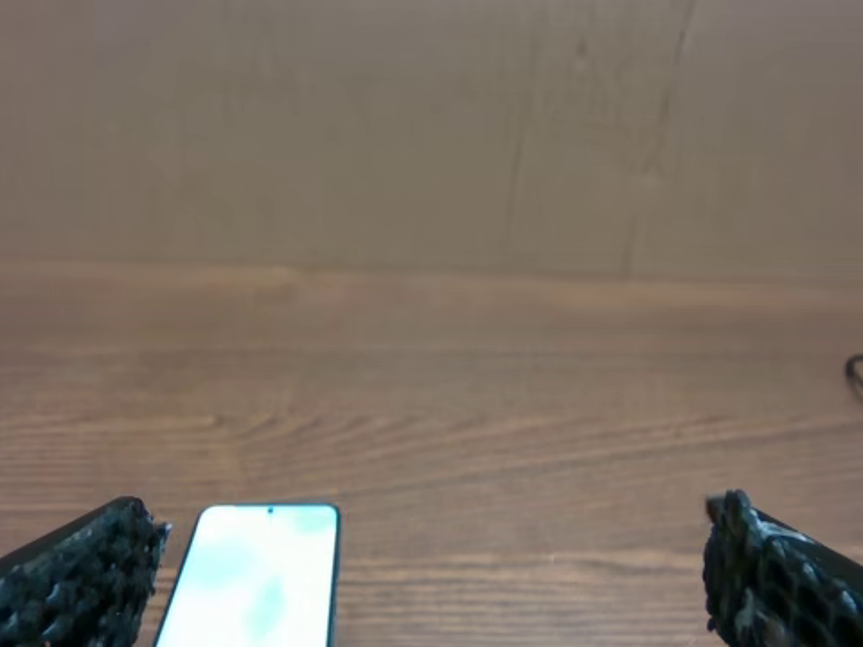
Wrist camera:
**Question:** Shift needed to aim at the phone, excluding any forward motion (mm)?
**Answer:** Go 88 millimetres to the left and 163 millimetres down.

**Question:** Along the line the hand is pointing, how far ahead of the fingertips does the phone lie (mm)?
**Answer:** 118 millimetres or so.

